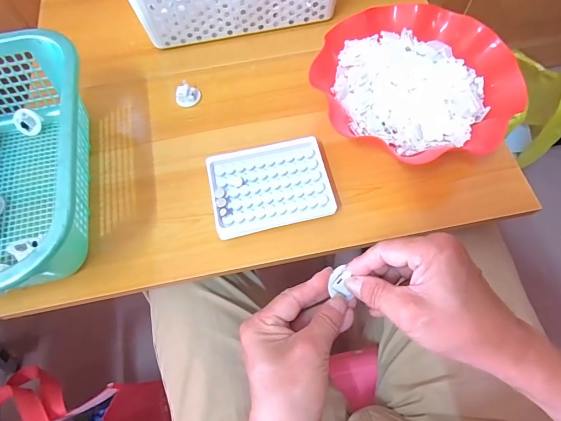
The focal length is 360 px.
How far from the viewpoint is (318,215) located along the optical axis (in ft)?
1.278

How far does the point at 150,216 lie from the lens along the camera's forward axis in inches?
16.21

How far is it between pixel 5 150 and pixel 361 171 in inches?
17.58

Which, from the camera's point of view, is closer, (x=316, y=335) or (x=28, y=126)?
(x=316, y=335)

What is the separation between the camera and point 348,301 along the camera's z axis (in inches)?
12.35

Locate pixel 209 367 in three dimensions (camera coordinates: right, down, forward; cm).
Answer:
(-7.7, 17.0, 38.5)

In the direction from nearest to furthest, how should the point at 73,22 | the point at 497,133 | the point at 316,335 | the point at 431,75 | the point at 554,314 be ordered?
1. the point at 316,335
2. the point at 497,133
3. the point at 431,75
4. the point at 73,22
5. the point at 554,314

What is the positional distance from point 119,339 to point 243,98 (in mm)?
653

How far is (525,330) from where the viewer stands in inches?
9.57

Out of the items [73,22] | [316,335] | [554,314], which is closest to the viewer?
[316,335]

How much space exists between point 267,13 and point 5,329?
86.4cm

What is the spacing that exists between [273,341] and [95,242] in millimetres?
247

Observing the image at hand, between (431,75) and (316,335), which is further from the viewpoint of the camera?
(431,75)

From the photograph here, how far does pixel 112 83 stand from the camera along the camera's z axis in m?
0.500

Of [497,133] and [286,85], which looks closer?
[497,133]

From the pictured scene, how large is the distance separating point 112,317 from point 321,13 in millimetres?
749

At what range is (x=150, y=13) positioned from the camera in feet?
1.510

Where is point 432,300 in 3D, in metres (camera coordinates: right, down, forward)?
(0.106, 0.063, 0.249)

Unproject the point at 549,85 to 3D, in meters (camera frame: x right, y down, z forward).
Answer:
(0.566, -0.263, 0.748)

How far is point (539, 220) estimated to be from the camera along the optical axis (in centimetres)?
89.9

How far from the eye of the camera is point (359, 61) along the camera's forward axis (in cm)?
43.7

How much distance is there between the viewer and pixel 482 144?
38.4cm

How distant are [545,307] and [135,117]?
941 millimetres
